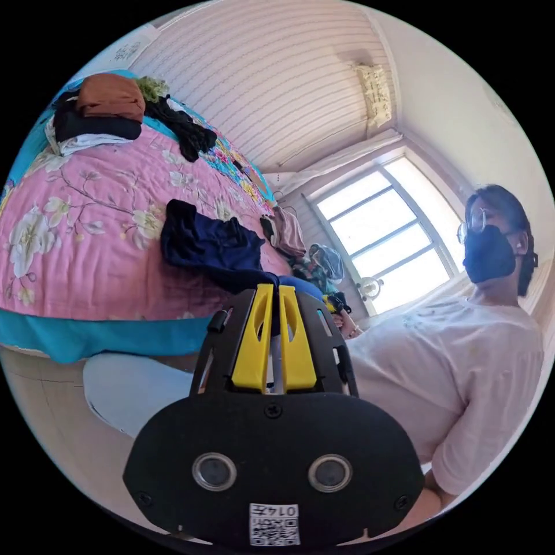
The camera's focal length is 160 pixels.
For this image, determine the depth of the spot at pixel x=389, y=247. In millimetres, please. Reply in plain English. The depth of the spot at pixel x=389, y=247 is 1910 mm.
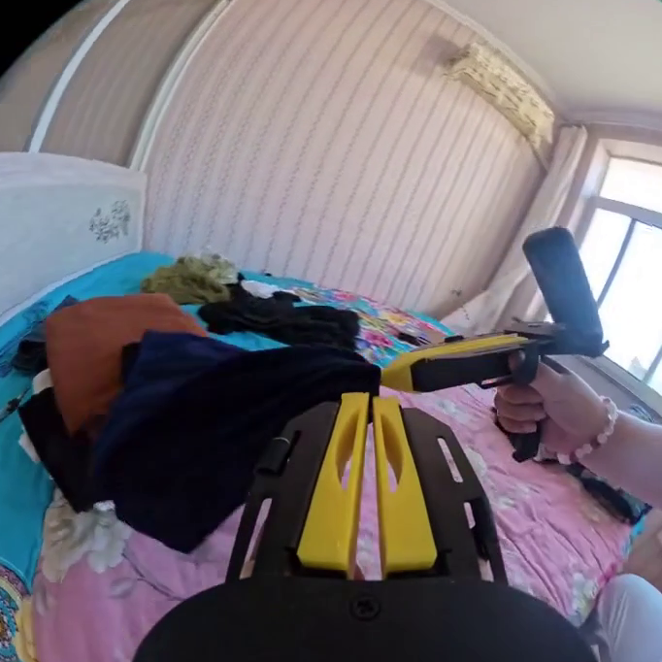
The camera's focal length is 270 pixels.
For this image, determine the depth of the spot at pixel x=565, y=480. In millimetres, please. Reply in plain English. The depth of the spot at pixel x=565, y=480 is 600 mm.
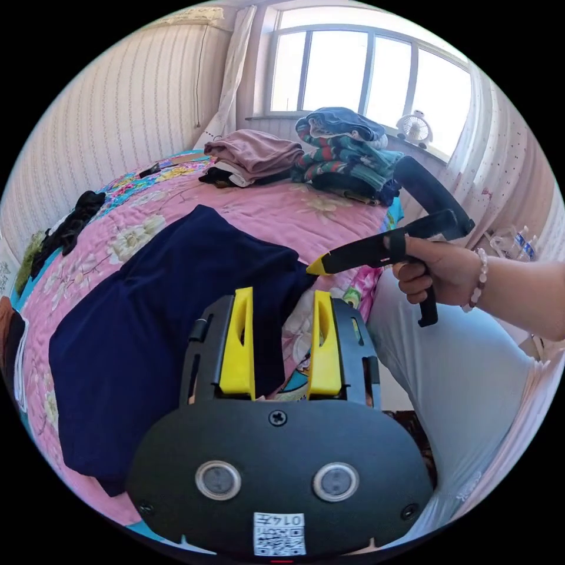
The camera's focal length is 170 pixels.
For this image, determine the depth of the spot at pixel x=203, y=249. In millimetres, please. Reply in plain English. The depth of the spot at pixel x=203, y=249 is 253 mm.
